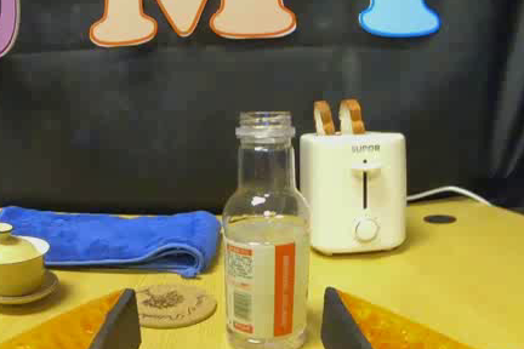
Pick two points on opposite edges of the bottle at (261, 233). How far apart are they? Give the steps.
Real span ≈ 6.1 cm
Edge pixels: (223, 233), (308, 233)
Span in pixels = 308 - 223 = 85 px
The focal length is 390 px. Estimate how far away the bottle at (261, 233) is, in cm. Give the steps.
Depth = focal length × real span / span in pixels = 390 × 6.1 / 85 = 28.0 cm
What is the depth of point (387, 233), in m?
0.480
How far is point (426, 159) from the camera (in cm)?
72.2
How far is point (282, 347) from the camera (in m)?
0.268
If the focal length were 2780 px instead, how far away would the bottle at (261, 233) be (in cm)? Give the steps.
Depth = focal length × real span / span in pixels = 2780 × 6.1 / 85 = 199.5 cm
